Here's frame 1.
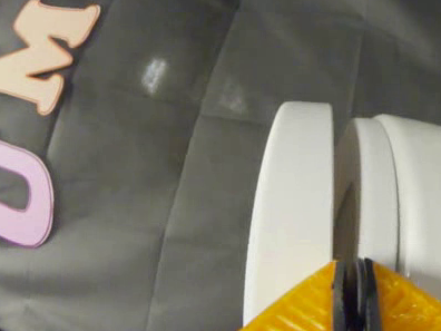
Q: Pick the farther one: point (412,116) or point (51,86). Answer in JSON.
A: {"estimate": "point (51,86)"}
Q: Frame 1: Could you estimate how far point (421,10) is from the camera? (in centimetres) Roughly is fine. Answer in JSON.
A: {"estimate_cm": 74}
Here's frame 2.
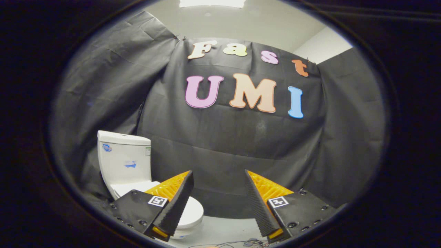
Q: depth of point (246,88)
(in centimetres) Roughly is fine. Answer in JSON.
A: {"estimate_cm": 75}
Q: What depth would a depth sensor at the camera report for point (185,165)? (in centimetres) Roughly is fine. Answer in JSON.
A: {"estimate_cm": 72}
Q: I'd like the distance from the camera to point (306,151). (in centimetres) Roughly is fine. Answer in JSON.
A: {"estimate_cm": 71}
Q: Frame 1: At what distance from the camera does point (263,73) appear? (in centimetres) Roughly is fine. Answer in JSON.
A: {"estimate_cm": 77}
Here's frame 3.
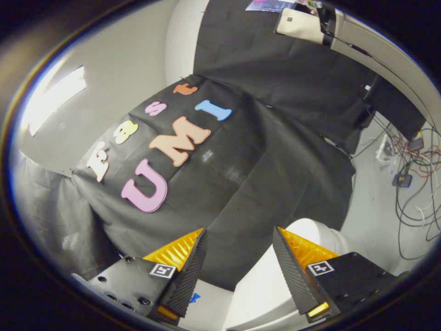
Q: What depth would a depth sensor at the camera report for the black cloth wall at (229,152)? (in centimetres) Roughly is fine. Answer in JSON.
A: {"estimate_cm": 88}
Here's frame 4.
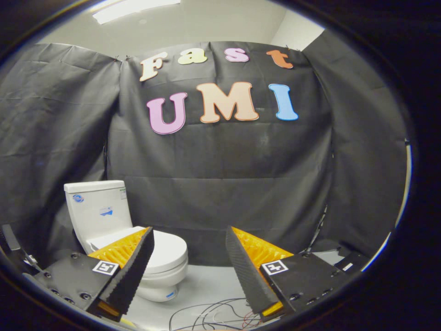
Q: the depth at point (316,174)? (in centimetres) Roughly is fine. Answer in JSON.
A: {"estimate_cm": 81}
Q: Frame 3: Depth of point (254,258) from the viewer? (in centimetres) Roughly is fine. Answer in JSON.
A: {"estimate_cm": 56}
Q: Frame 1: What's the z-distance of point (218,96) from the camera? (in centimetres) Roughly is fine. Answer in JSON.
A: {"estimate_cm": 78}
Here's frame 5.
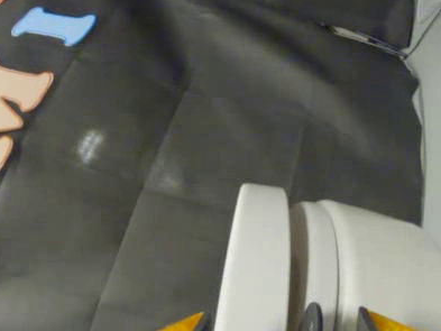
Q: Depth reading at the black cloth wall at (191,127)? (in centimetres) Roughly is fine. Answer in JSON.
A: {"estimate_cm": 88}
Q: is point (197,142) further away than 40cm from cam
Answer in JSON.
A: {"estimate": true}
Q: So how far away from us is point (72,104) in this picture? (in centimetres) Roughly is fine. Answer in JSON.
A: {"estimate_cm": 88}
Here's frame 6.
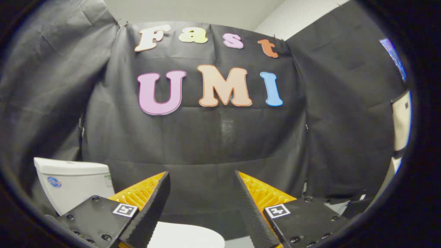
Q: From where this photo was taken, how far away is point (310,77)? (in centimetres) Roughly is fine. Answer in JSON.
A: {"estimate_cm": 101}
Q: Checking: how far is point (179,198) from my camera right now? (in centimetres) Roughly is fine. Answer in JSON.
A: {"estimate_cm": 60}
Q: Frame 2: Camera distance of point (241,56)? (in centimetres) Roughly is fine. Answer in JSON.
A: {"estimate_cm": 78}
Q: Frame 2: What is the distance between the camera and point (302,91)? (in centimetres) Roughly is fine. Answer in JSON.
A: {"estimate_cm": 74}
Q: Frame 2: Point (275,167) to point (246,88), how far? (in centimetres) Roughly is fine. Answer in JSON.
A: {"estimate_cm": 68}
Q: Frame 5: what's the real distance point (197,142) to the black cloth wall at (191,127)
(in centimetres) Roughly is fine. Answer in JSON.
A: {"estimate_cm": 5}
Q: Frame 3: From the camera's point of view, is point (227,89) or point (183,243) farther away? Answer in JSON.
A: {"estimate": "point (227,89)"}
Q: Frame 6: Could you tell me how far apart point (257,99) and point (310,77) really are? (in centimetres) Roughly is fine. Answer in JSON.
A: {"estimate_cm": 64}
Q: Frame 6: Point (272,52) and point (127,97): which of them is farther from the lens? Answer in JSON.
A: {"estimate": "point (272,52)"}
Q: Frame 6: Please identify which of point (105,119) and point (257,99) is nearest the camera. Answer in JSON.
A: {"estimate": "point (105,119)"}
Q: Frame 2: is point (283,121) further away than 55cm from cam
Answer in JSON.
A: {"estimate": true}
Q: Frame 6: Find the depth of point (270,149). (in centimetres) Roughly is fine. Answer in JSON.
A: {"estimate_cm": 83}
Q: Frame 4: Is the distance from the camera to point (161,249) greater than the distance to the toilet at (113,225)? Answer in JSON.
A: {"estimate": false}
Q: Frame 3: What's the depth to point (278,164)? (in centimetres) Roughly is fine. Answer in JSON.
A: {"estimate_cm": 82}
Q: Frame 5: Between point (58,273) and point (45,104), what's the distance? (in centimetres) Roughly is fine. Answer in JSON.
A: {"estimate_cm": 48}
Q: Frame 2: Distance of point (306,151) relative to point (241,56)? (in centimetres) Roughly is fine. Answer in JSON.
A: {"estimate_cm": 106}
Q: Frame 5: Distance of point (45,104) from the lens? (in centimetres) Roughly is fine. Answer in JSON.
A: {"estimate_cm": 88}
